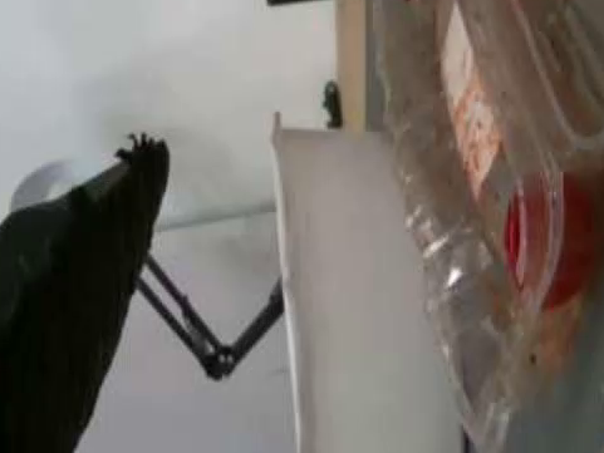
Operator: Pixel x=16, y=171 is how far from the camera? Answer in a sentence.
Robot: The camera is separated from pixel x=16, y=171 by 1.000 metres.
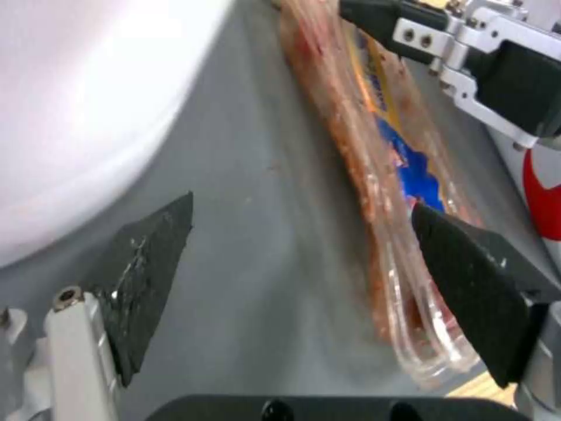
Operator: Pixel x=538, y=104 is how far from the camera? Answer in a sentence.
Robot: The camera is separated from pixel x=538, y=104 by 0.143 metres.
